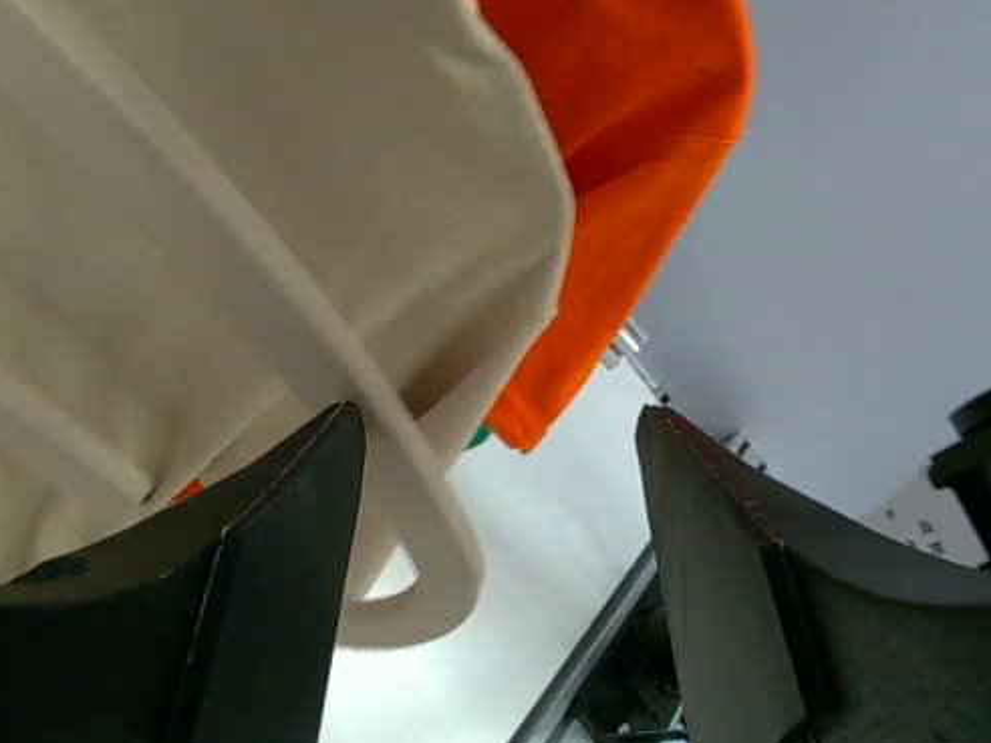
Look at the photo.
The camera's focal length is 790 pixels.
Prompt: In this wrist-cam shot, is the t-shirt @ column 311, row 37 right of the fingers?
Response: Nope

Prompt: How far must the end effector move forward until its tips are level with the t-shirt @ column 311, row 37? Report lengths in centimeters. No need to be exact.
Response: 13

